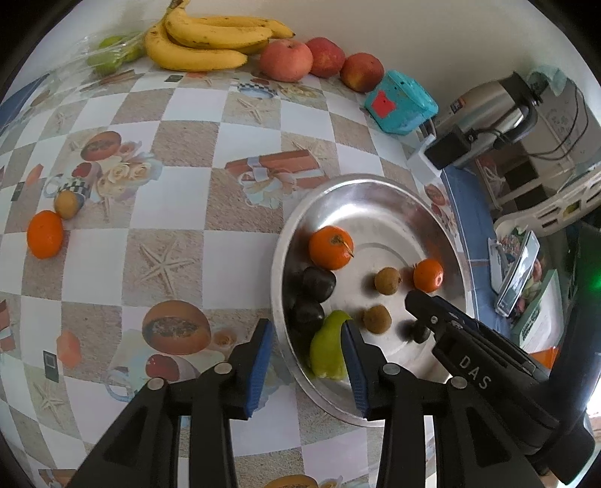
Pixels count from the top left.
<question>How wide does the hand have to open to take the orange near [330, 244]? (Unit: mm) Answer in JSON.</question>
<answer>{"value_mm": 35}</answer>
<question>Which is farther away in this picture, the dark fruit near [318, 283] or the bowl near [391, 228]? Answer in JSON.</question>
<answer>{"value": "bowl"}</answer>
